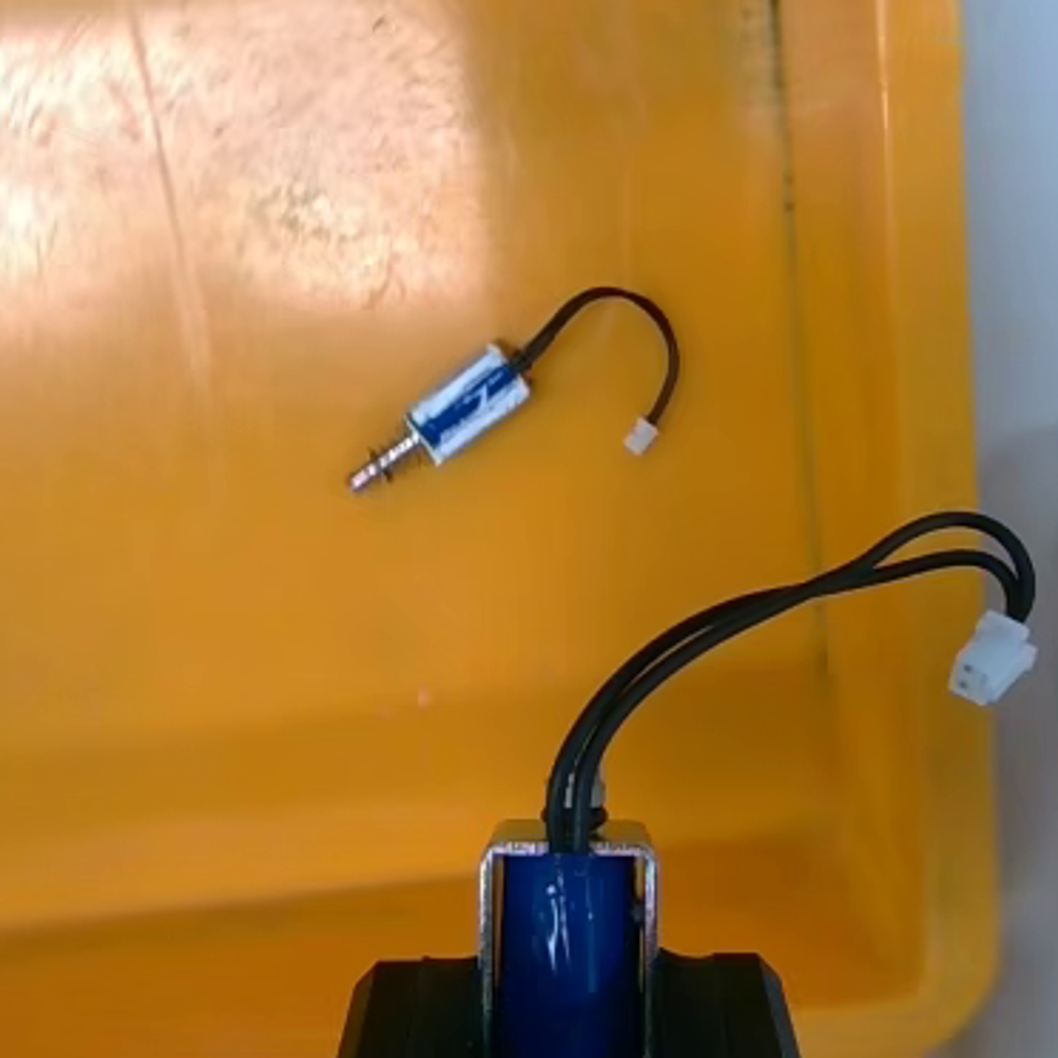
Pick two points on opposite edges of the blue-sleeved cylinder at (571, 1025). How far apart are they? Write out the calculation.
Real size ≈ 1.3 cm
Opposite edges: (493, 1025), (641, 1025)
Size in pixels = 641 − 493 = 148 px
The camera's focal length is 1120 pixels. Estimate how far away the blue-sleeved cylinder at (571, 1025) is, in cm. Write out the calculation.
Depth = focal length × real size / size in pixels = 1120 × 1.3 / 148 = 9.8 cm
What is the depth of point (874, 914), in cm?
27.3
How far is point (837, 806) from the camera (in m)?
0.308
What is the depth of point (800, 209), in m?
0.274
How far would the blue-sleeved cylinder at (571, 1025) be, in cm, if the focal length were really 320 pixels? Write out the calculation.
Depth = focal length × real size / size in pixels = 320 × 1.3 / 148 = 2.8 cm
